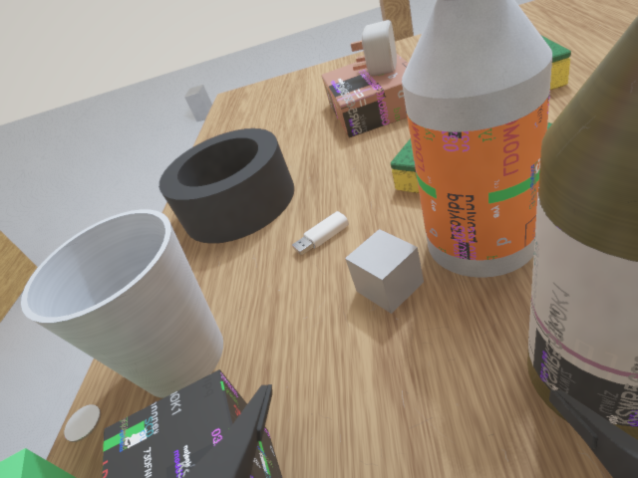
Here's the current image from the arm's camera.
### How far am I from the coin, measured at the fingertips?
about 216mm

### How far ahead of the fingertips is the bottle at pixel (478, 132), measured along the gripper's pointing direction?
about 71mm

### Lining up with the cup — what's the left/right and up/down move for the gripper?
118mm left, 1mm up

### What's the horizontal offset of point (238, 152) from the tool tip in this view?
116mm left

